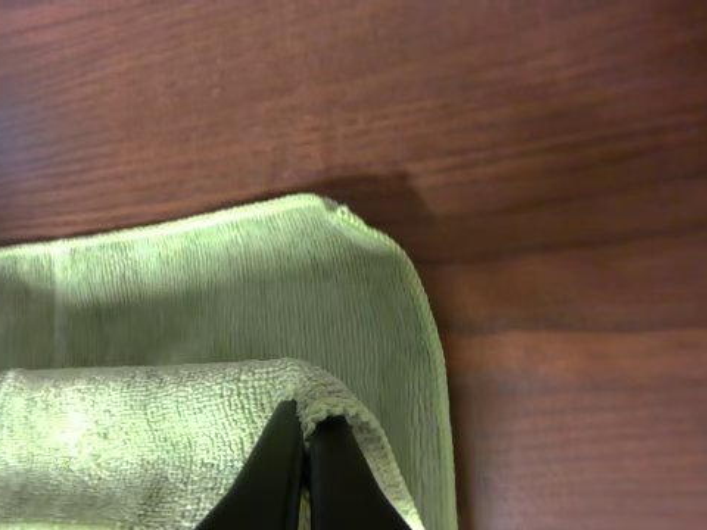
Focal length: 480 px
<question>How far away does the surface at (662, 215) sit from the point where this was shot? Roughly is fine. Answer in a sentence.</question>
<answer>The surface at (662, 215) sits about 17 centimeters away.</answer>
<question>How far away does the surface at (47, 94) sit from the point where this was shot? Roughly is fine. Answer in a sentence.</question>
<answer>The surface at (47, 94) sits about 24 centimeters away.</answer>
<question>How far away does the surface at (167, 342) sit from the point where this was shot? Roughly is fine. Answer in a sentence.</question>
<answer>The surface at (167, 342) sits about 20 centimeters away.</answer>
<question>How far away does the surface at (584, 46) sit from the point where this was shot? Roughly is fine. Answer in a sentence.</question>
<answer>The surface at (584, 46) sits about 18 centimeters away.</answer>
